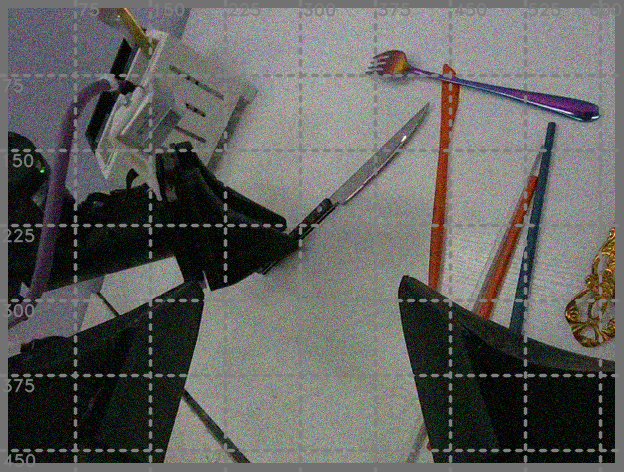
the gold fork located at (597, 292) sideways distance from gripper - 16 cm to the right
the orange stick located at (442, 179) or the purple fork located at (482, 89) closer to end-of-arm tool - the orange stick
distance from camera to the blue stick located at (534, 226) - 23 cm
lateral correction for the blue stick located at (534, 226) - right
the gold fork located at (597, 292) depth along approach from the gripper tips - 2 cm
